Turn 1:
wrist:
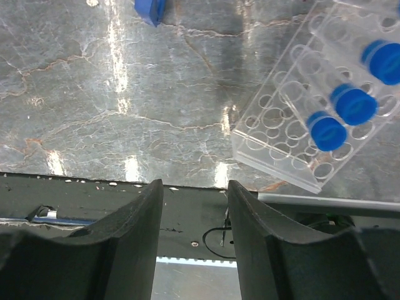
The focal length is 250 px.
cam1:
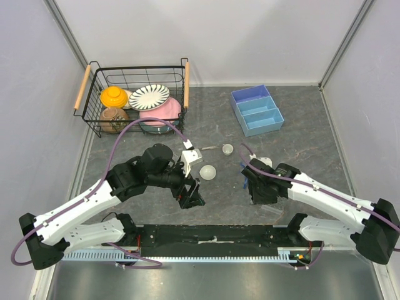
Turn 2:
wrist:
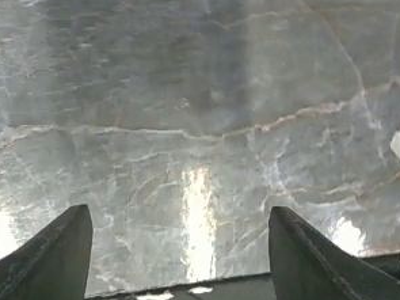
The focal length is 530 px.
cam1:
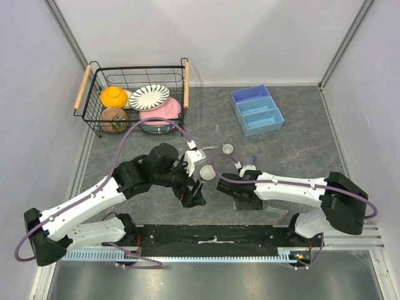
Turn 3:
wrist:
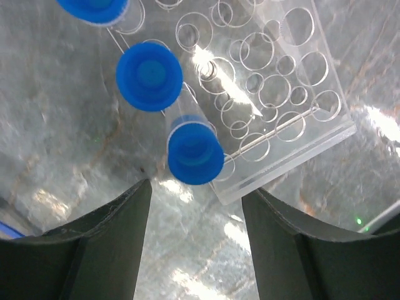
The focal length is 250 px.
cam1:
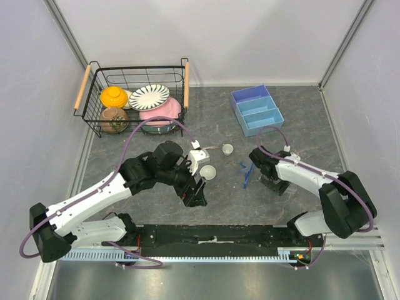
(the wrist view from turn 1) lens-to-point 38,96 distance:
189 millimeters
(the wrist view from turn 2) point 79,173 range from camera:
162 millimeters
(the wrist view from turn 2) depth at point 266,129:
165 millimeters
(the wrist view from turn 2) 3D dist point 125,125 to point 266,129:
43 millimeters
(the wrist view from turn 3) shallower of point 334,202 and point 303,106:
point 303,106
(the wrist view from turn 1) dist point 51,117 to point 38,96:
18 millimeters
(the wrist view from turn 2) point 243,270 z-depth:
200 millimeters
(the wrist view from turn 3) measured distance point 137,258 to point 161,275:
78 millimeters
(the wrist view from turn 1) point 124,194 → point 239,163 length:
118 millimeters
